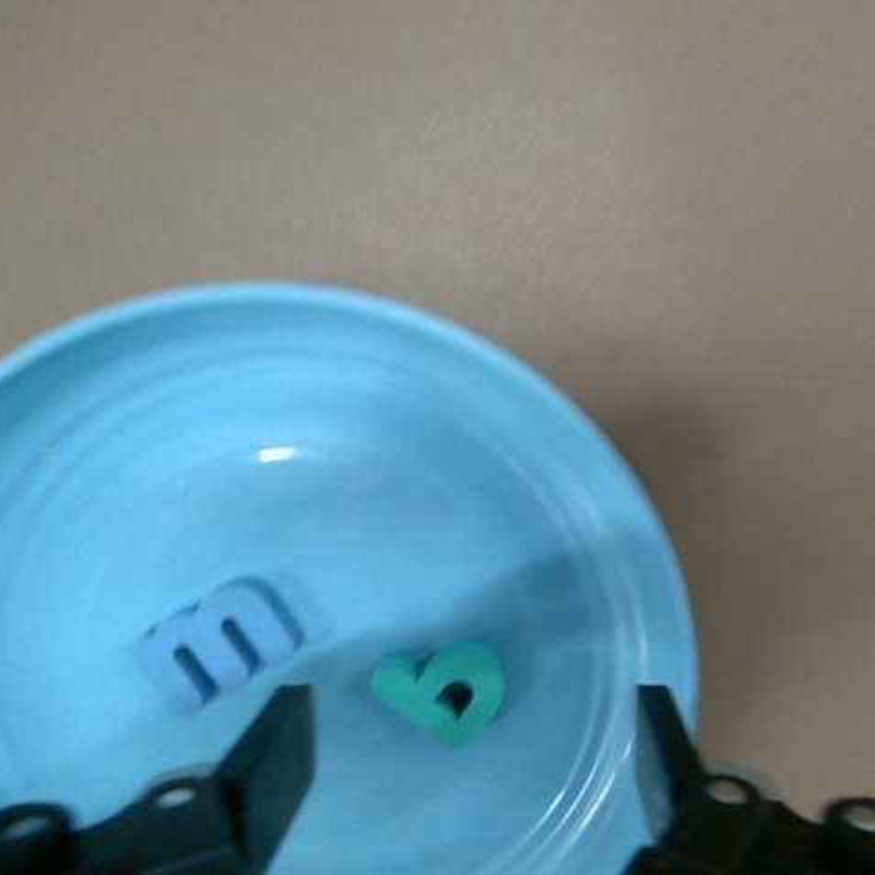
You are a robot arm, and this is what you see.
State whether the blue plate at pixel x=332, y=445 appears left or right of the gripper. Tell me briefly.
Confirmed: left.
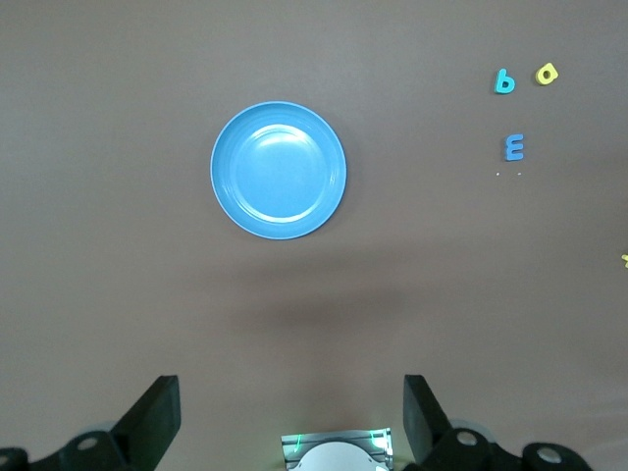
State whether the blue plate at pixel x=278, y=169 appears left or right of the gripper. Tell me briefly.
Confirmed: left.
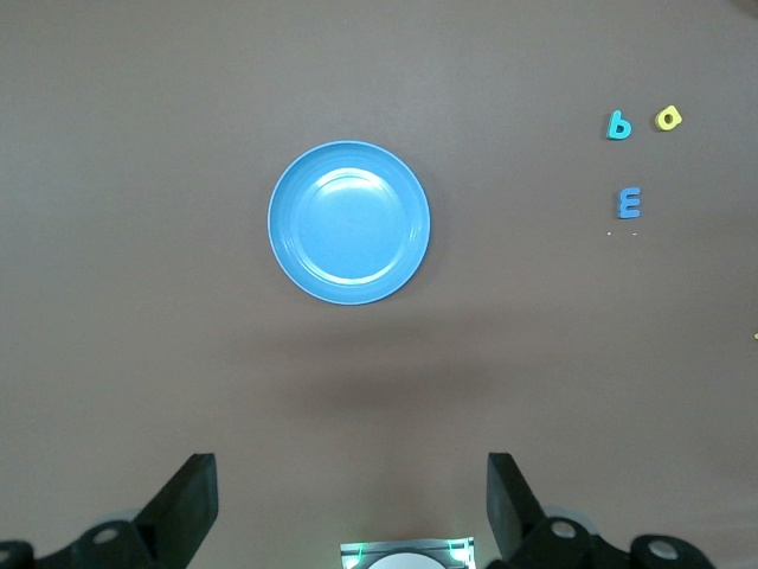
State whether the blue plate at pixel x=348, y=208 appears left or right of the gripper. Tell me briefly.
Confirmed: left.
